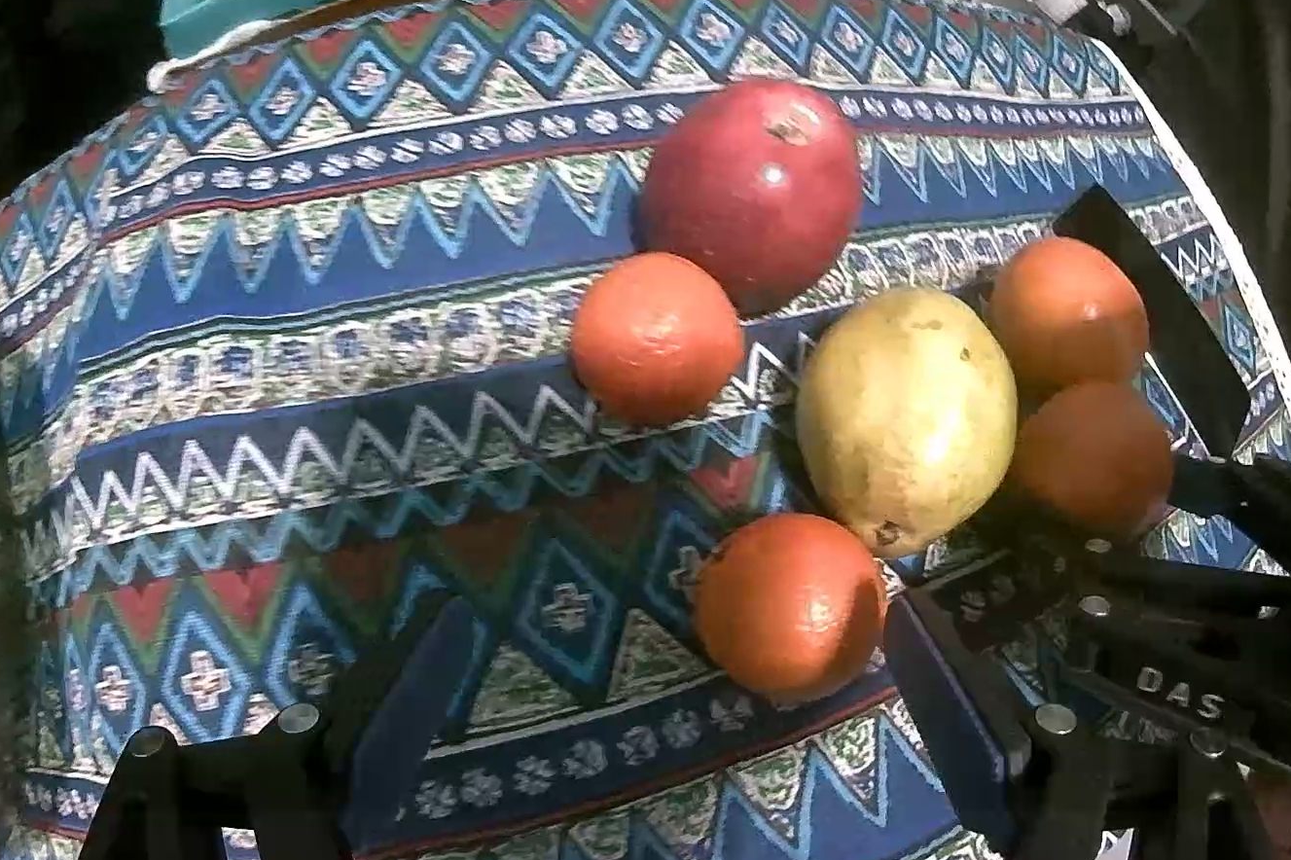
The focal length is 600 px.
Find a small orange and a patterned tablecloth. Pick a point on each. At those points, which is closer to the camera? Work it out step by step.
Small orange: at (791, 602), depth ≈ 12.7 cm
Patterned tablecloth: at (292, 379), depth ≈ 14.8 cm
Compare the depths: 12.7 < 14.8
Answer: small orange
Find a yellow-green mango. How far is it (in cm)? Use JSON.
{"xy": [911, 417], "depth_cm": 13.4}
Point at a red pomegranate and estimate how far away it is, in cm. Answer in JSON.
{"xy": [757, 189], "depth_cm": 15.0}
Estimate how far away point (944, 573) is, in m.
0.18
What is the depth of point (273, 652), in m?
0.12
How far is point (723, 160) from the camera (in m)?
0.15
